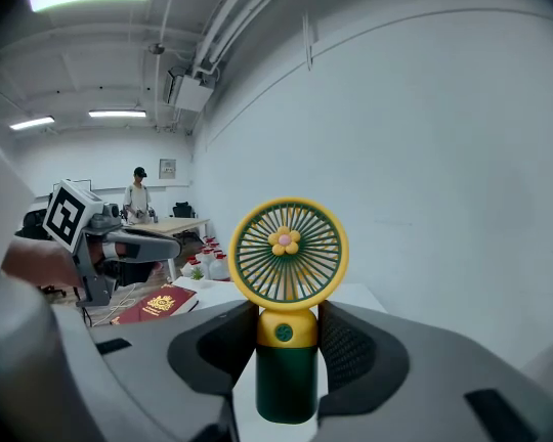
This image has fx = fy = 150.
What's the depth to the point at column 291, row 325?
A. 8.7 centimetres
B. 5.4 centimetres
A.
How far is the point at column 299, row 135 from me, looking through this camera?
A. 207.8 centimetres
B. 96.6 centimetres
B.
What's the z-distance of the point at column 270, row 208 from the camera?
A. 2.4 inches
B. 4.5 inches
B.
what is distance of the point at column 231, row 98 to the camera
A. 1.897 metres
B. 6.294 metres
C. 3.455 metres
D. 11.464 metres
A.
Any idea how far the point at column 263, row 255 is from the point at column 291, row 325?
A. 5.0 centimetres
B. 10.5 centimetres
A.
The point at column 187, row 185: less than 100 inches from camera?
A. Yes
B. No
B.
